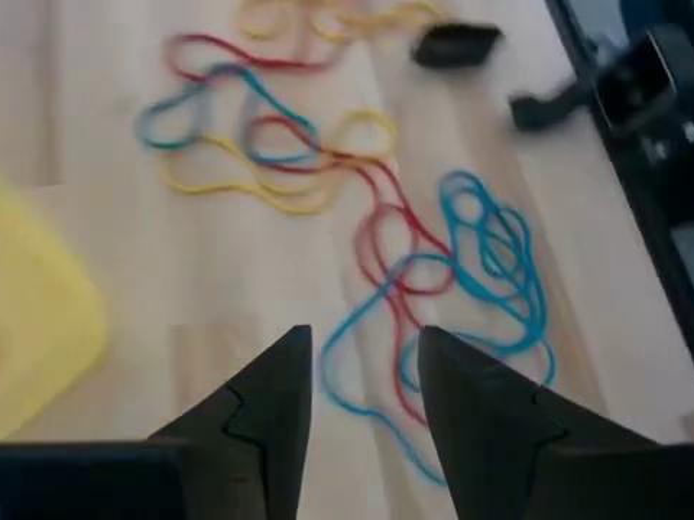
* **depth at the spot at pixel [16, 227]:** 0.212 m.
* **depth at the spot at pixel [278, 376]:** 0.078 m.
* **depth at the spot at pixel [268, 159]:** 0.252 m.
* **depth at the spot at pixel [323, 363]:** 0.223 m.
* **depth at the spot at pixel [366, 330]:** 0.233 m.
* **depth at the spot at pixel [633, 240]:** 0.284 m.
